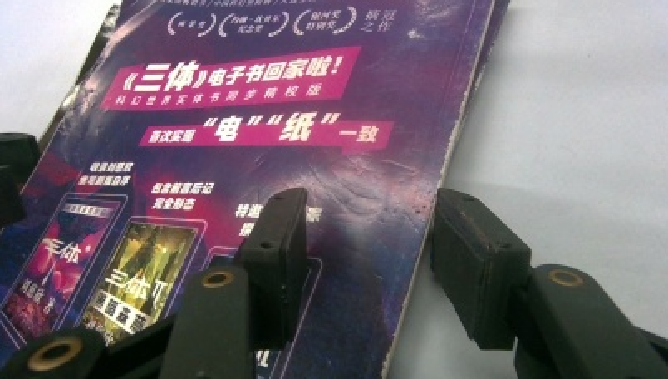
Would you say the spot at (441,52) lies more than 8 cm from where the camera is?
yep
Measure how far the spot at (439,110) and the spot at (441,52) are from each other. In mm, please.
26 mm
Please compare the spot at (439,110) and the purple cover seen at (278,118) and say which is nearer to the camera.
the spot at (439,110)
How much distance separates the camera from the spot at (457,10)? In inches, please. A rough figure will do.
5 in
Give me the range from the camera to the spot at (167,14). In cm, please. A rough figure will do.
19 cm
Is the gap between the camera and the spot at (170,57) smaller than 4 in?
nope
